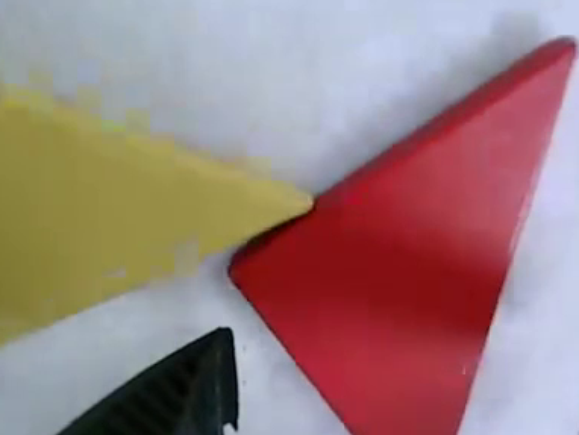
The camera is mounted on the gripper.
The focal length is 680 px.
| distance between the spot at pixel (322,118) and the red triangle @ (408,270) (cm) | 3.0 |
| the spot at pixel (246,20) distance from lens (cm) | 11.4 |
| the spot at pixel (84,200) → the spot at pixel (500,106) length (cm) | 6.9 |
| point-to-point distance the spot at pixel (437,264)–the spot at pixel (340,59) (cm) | 3.8 |
